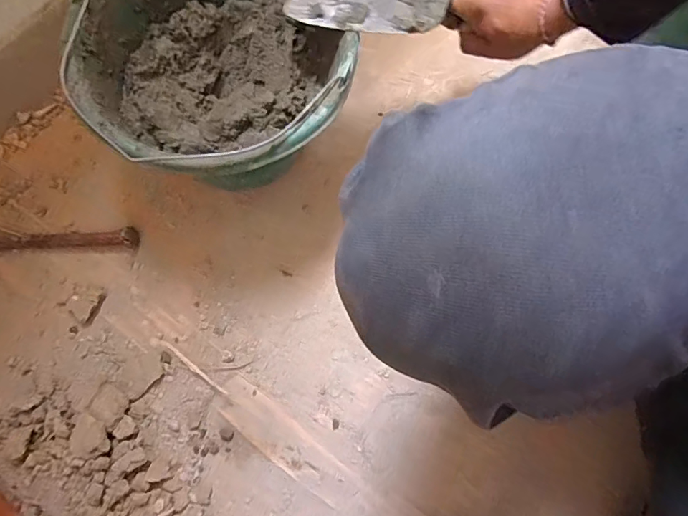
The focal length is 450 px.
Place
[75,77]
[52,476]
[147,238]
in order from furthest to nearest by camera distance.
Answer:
[147,238] → [52,476] → [75,77]

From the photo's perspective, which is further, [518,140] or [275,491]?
[275,491]

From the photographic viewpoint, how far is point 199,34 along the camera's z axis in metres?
0.472

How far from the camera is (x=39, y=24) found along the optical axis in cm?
51.2

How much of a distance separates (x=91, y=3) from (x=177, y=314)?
12.91 inches

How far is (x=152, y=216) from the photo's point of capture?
549 millimetres

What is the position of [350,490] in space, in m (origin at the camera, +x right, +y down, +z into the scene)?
(0.007, 0.249, 0.484)

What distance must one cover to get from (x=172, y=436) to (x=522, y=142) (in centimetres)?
46.8

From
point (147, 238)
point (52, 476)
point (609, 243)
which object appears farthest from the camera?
point (147, 238)

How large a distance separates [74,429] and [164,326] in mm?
136

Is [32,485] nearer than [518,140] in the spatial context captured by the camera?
No

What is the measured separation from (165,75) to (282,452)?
1.387 ft

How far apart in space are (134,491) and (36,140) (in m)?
0.446

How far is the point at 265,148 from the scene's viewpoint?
384mm

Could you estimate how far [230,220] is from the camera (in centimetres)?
55.5

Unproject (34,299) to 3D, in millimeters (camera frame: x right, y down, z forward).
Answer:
(-363, 48, 512)

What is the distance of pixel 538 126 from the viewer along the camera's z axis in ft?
0.515

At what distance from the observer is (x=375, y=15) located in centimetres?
43.5

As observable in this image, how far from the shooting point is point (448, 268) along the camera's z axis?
14.5cm

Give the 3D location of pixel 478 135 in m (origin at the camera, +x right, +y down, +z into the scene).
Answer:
(0.047, -0.043, 0.161)

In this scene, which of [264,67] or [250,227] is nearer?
[264,67]

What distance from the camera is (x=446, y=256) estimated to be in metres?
0.146

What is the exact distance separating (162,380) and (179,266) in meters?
0.132
